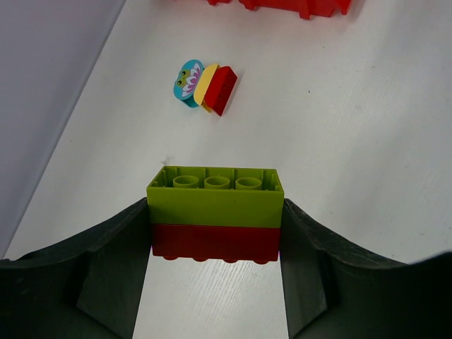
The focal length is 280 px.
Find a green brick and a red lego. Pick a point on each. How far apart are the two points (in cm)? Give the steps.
Green brick: at (248, 200), depth ~ 12.5 cm
Red lego: at (200, 243), depth ~ 13.5 cm
Gap across the image ~ 3.2 cm
Depth gap = 13.5 - 12.5 = 1.0 cm
Straight-line distance = sqrt(gap across the image**2 + depth gap**2) = sqrt(3.2**2 + 1.0**2) = 3.4 cm
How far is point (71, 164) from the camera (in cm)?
51.0
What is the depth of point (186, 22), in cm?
46.2
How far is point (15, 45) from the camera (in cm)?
45.3
